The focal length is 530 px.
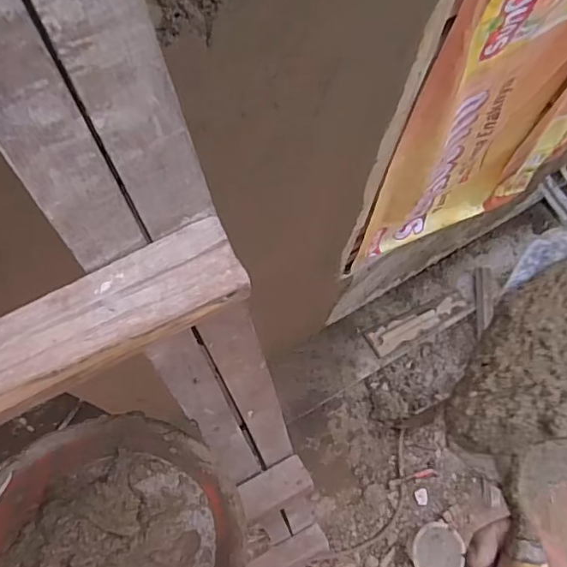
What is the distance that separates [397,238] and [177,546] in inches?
57.49

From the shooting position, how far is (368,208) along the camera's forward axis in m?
1.373

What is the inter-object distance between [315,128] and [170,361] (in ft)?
2.108

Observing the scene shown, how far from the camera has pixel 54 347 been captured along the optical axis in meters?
0.267

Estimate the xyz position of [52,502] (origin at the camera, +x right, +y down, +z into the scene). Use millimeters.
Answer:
(-225, 215, 485)

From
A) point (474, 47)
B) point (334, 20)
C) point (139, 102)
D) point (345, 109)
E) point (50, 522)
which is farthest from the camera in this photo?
point (474, 47)

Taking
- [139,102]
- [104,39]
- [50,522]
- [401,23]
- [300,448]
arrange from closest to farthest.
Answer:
[104,39] → [139,102] → [50,522] → [401,23] → [300,448]

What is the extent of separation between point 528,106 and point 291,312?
3.170 feet

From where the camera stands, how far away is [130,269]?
28.9 centimetres

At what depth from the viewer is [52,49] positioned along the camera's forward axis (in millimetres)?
211

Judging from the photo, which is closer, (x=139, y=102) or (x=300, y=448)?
(x=139, y=102)

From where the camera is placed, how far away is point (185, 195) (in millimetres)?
289

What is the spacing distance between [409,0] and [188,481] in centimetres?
69.0

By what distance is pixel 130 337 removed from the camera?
0.279 m

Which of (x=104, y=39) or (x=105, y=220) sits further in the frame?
(x=105, y=220)

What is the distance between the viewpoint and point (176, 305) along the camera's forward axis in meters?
0.289

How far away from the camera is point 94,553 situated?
46.3 centimetres

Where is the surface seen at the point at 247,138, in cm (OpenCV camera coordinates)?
(-5.7, -21.4, 83.2)

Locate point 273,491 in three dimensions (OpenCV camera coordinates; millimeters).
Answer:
(-13, 241, 586)

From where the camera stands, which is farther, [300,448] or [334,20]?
[300,448]

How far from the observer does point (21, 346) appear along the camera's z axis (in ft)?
0.866

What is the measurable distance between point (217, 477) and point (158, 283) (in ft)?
0.841

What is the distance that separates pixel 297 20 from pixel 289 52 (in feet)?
0.156
